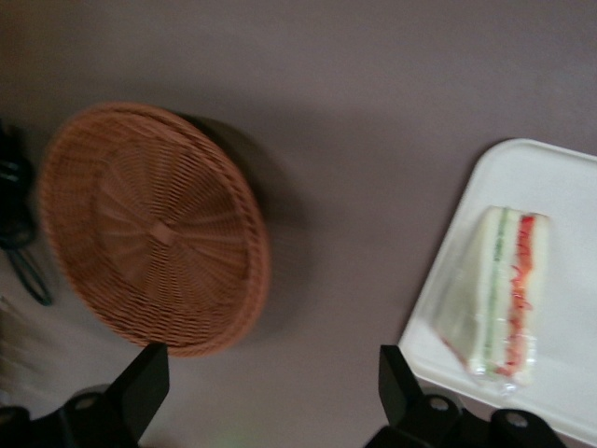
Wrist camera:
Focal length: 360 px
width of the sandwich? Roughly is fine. In reality, the sandwich is 3 in wide.
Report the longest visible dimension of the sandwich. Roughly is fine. The maximum extent of the sandwich is roughly 6 in.
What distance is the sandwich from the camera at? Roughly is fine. Relative to the camera, the sandwich sits at a depth of 12 in.
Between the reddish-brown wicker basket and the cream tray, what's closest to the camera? Of the reddish-brown wicker basket and the cream tray, the camera is closer to the cream tray.
